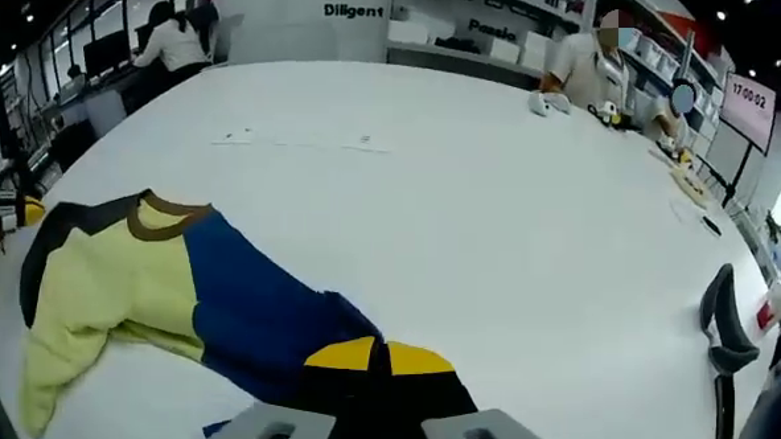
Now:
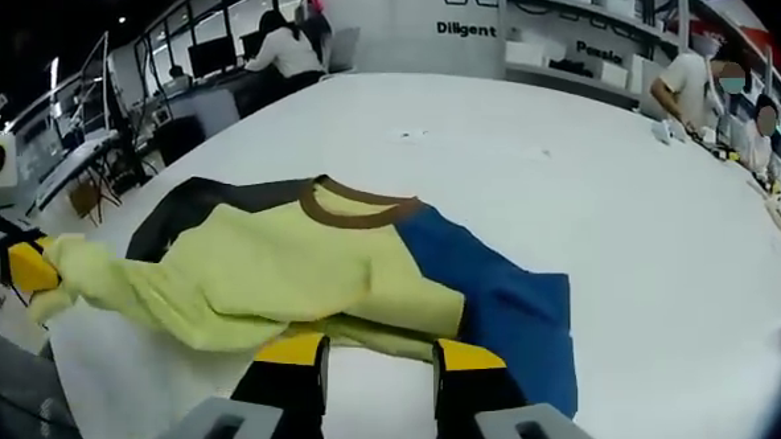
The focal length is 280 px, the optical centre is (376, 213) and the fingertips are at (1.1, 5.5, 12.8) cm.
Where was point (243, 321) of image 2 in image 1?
[81, 336]
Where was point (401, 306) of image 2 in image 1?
[154, 310]
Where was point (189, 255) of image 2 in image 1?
[50, 277]
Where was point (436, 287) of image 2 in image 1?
[190, 291]
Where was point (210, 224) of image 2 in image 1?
[66, 248]
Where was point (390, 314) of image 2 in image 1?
[151, 317]
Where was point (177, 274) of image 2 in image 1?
[44, 295]
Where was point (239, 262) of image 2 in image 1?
[77, 280]
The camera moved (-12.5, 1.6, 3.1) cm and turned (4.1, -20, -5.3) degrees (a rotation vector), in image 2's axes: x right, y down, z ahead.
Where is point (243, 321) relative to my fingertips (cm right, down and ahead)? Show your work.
Same point in image 1: (81, 336)
Lens distortion: too large to triangulate
Depth ≈ 17.2 cm
Right of the camera ≈ -9.4 cm
Down from the camera ≈ 7.7 cm
Offset = (right, down, depth) - fingertips = (-9.4, 7.7, 17.2) - (1.1, 5.5, 12.8) = (-10.5, 2.2, 4.4) cm
Between the fingers? no
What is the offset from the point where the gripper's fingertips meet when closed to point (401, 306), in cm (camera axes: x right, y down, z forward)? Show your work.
Same point in image 1: (154, 310)
Lens distortion: too large to triangulate
Depth ≈ 15.9 cm
Right of the camera ≈ 1.5 cm
Down from the camera ≈ 5.5 cm
Offset = (right, down, depth) - fingertips = (1.5, 5.5, 15.9) - (1.1, 5.5, 12.8) = (0.4, 0.0, 3.1) cm
Between the fingers? no
